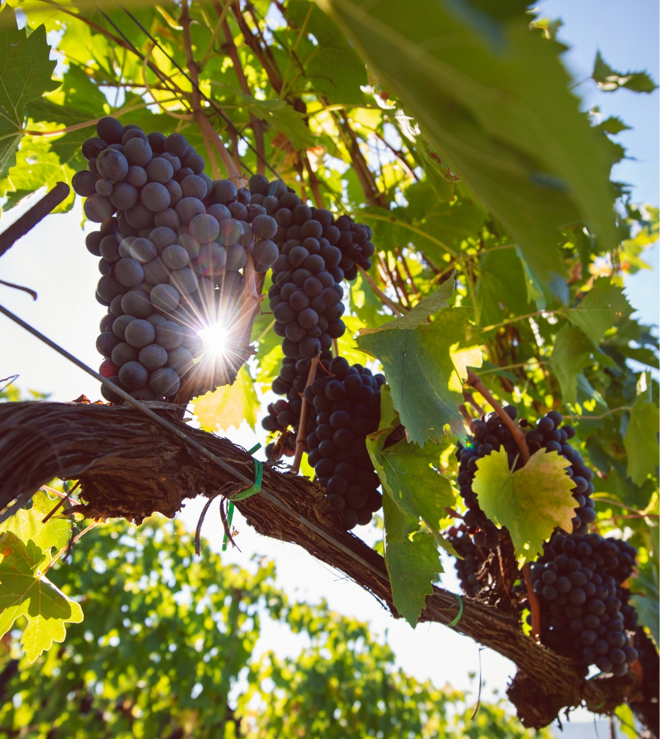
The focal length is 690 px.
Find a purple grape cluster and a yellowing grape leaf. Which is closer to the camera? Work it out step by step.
Purple grape cluster: pixel (162, 252), depth ≈ 41.4 cm
Yellowing grape leaf: pixel (411, 474), depth ≈ 49.7 cm
Compare the depths: 41.4 < 49.7
Answer: purple grape cluster
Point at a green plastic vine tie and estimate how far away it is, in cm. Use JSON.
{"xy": [244, 492], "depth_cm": 40.5}
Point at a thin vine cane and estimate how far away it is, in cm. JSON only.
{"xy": [501, 414], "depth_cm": 59.4}
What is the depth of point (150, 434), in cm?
37.2
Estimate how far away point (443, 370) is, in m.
0.510
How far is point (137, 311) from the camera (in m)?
0.400
